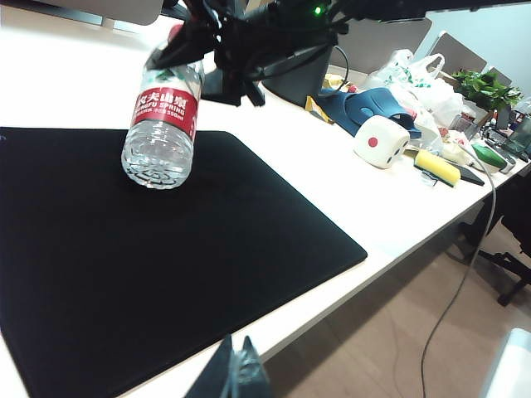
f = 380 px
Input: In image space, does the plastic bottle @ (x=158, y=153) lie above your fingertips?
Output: Yes.
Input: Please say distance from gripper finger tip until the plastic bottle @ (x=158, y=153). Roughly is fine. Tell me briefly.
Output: I'd put it at 0.28 meters.
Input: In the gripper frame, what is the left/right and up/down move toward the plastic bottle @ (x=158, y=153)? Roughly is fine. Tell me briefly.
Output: You'd move 0.10 meters left and 0.05 meters down.
